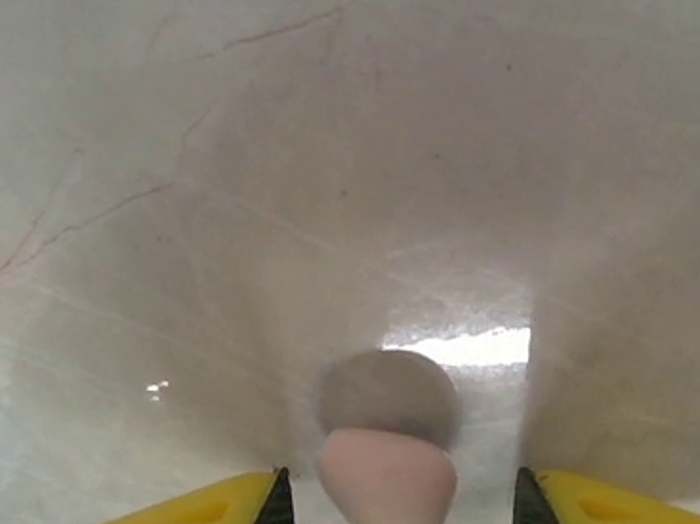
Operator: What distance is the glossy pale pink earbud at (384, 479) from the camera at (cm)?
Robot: Roughly 8.8 cm from the viewpoint.
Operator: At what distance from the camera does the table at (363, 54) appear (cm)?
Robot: Approximately 6.8 cm.
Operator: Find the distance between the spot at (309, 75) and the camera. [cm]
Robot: Roughly 7.0 cm.
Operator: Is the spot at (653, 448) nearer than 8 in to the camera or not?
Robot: yep
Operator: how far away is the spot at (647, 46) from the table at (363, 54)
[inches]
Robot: 1.0 in or so.
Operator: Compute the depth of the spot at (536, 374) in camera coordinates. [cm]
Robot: It's about 8.5 cm away.
